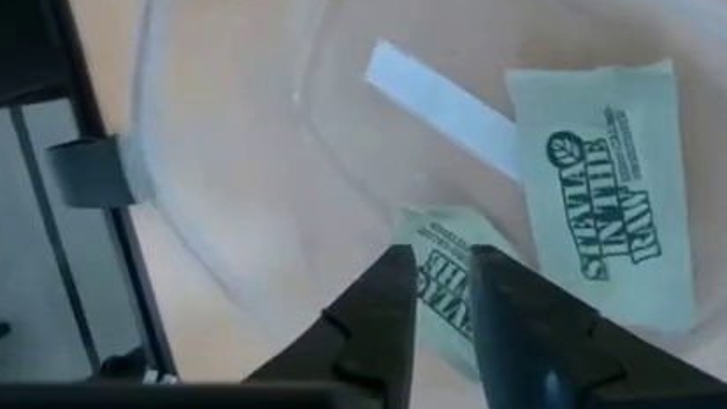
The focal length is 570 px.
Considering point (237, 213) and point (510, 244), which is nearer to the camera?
point (510, 244)

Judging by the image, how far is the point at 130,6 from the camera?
0.18 meters

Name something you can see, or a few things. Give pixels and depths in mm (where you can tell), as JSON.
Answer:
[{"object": "clear bin", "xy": [259, 167]}, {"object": "Stevia sachet", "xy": [438, 288], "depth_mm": 148}]

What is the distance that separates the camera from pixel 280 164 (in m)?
0.17

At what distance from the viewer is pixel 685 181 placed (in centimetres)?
11.5

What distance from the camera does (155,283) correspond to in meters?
0.23

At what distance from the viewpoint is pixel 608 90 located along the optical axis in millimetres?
115

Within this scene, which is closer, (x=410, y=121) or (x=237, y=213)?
(x=410, y=121)

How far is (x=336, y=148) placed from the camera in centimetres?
15.8

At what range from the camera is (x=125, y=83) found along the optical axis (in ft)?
0.64

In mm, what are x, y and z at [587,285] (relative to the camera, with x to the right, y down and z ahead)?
(50, 18, 126)

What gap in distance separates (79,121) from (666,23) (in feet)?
0.63

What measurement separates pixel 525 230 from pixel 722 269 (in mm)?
42

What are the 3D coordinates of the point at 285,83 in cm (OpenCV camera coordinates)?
(-2.2, -3.4, 16.0)

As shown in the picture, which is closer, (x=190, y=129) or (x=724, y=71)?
(x=724, y=71)

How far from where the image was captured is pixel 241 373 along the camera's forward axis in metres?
0.22

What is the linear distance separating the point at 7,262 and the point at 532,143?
2.23 meters

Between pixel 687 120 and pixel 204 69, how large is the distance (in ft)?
0.43
